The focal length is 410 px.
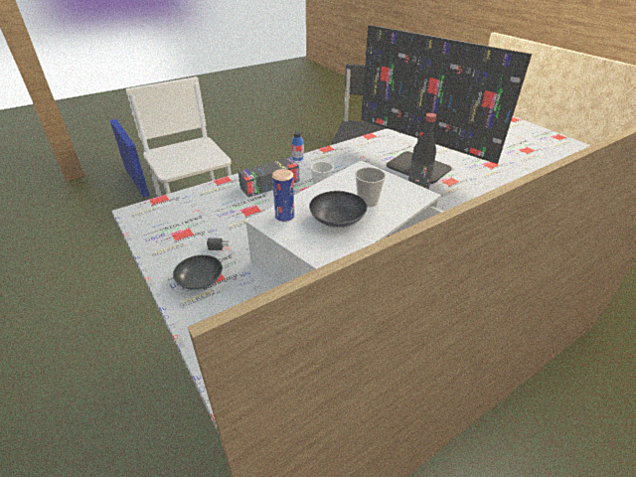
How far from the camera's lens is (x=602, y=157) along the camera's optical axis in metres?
0.96

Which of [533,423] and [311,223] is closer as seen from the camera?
[311,223]

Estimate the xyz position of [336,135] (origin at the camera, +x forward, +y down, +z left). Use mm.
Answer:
(2790, -697, -125)

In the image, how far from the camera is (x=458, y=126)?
4.731ft

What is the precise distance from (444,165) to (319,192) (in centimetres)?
66.9

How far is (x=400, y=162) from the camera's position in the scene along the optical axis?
1649mm

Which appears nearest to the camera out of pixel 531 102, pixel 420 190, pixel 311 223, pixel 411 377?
pixel 411 377

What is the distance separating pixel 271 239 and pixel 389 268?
432mm

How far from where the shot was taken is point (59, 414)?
1716 millimetres

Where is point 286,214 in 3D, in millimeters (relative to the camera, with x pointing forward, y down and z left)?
(1075, -64, 82)

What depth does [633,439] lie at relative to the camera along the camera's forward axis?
1.65m

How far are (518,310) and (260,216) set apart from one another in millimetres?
802

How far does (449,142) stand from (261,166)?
686 mm

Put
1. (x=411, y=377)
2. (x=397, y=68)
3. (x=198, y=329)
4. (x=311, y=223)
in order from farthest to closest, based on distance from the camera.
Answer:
(x=397, y=68) → (x=311, y=223) → (x=411, y=377) → (x=198, y=329)

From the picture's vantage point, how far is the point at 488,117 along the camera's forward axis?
53.52 inches

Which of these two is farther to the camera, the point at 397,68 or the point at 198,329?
the point at 397,68

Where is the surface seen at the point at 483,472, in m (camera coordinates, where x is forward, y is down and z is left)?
(1.548, 0.880, -0.622)

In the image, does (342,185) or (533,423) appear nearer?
(342,185)

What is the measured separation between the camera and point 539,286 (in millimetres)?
1210

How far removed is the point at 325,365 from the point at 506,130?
3.385 feet

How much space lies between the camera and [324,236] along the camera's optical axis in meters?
1.05

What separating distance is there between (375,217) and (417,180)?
1.165 ft

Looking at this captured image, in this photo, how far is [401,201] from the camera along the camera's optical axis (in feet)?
3.86
